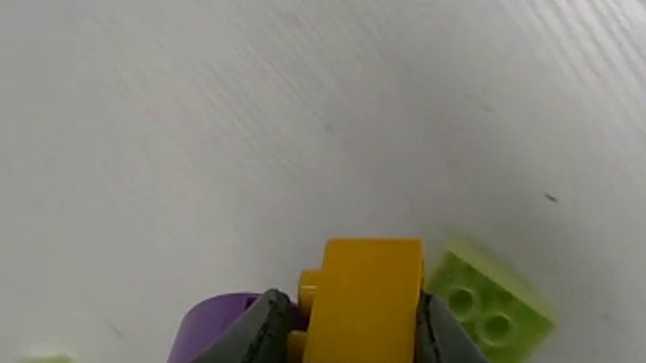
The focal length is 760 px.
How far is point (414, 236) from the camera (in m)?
0.287
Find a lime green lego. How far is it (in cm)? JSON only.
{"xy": [499, 311], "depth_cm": 26.6}
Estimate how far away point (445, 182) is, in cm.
27.9
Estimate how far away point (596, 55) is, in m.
0.259
